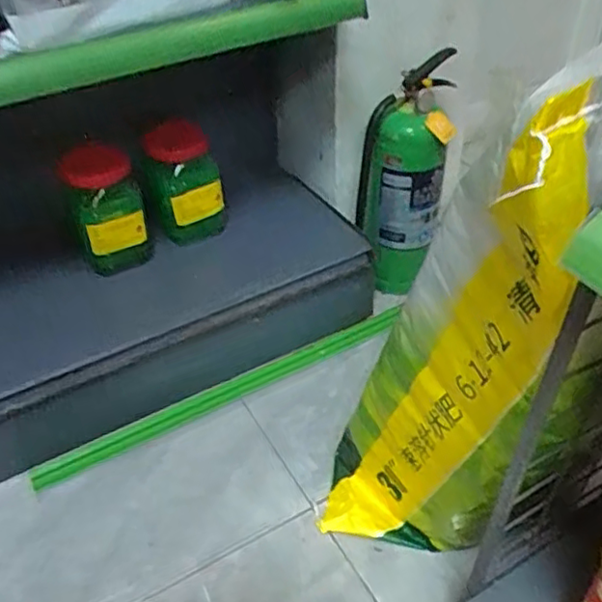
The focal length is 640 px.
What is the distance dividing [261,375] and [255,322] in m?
0.117

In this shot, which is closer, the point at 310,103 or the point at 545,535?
the point at 545,535

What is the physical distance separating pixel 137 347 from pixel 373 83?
1.885 ft

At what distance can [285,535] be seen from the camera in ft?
2.772

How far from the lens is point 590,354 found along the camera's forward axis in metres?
0.453

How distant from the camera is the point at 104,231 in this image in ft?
2.968

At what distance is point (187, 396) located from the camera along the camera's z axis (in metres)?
0.991

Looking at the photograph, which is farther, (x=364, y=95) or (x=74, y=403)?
(x=364, y=95)

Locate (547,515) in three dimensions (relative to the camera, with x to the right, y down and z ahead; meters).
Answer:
(0.238, 0.207, 0.620)

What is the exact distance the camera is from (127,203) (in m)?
0.914

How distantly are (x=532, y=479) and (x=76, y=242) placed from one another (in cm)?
66.5

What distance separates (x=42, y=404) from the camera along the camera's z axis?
0.854m

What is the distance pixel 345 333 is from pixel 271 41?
48.9 cm

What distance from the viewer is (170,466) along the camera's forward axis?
905 mm

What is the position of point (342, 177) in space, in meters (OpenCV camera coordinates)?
(0.072, -0.217, 1.123)

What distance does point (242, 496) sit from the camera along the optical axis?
2.848 ft

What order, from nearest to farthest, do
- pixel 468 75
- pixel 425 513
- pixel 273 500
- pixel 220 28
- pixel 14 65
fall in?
pixel 14 65
pixel 220 28
pixel 425 513
pixel 273 500
pixel 468 75

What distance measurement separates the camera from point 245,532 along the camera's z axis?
2.777 ft

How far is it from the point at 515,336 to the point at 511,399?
69 millimetres

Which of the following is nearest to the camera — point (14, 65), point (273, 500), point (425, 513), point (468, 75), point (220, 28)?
point (14, 65)

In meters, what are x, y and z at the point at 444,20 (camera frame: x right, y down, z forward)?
(0.235, -0.459, 1.052)

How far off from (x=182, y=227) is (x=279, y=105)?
0.242 metres

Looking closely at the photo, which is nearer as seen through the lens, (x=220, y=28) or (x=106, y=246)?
(x=220, y=28)
